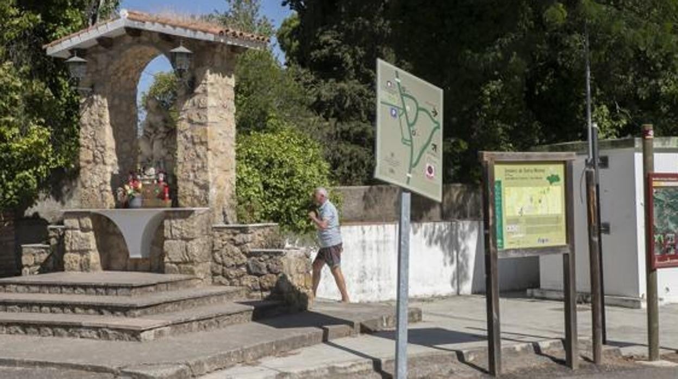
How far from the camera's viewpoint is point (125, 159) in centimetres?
1288

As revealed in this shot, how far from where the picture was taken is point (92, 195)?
1242cm

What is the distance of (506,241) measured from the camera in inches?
343

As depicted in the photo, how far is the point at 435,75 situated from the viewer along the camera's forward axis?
18578 millimetres

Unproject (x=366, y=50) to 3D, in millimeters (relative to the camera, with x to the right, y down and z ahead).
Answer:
(860, -4350, 26359)

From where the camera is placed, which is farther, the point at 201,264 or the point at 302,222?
the point at 302,222

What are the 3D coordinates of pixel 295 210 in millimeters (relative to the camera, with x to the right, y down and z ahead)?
(-739, 358, 14391)

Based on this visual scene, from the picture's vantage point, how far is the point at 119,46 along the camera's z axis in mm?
12164

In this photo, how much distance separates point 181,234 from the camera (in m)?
11.3

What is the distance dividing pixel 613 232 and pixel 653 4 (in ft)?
16.5

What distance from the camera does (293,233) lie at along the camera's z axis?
46.9 feet

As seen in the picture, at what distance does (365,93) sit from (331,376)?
61.5 ft

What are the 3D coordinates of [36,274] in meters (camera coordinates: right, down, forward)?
(-4.47, 1.25, 12.41)

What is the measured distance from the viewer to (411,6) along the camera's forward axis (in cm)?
1858

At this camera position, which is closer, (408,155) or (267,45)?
(408,155)

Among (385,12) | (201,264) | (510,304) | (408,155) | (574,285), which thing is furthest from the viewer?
(385,12)

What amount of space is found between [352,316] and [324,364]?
7.71ft

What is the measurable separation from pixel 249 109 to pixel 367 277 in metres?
9.17

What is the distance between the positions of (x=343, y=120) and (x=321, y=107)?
2.66ft

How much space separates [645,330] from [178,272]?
6349mm

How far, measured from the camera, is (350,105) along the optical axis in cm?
2600

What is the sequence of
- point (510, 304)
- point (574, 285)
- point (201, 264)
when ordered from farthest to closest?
point (510, 304)
point (201, 264)
point (574, 285)

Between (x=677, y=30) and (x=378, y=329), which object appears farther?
(x=677, y=30)
